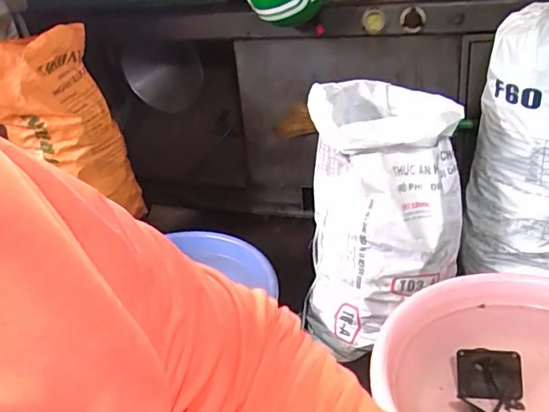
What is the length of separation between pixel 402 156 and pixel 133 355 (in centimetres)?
108.7

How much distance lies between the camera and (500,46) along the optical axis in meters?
1.35

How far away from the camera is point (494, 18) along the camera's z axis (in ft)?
5.08

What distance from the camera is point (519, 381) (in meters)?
0.79

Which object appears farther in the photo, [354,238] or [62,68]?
[62,68]

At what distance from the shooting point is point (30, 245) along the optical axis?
0.20 metres

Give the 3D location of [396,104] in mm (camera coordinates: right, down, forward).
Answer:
(353, -296, 1489)

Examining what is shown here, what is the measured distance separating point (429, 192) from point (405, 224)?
0.10 meters

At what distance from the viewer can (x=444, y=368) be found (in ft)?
2.74

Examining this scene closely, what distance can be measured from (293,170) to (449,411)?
1.35 m

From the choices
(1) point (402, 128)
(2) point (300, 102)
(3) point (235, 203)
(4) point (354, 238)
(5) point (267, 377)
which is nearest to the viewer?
(5) point (267, 377)

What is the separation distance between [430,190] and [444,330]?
1.532 feet

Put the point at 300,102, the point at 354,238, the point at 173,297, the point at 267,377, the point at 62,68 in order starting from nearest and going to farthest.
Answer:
the point at 173,297
the point at 267,377
the point at 354,238
the point at 62,68
the point at 300,102

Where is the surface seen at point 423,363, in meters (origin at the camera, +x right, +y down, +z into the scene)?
(0.232, 0.244, 0.840)

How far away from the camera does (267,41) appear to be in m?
1.81

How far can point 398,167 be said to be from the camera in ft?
4.12

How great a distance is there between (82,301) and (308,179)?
177.6cm

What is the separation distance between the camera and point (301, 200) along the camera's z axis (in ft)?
6.75

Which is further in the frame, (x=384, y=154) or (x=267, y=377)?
(x=384, y=154)

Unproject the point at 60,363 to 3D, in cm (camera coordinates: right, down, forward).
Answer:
(-8.3, 6.0, 20.3)

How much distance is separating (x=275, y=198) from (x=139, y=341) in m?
1.91

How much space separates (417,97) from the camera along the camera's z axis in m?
1.45
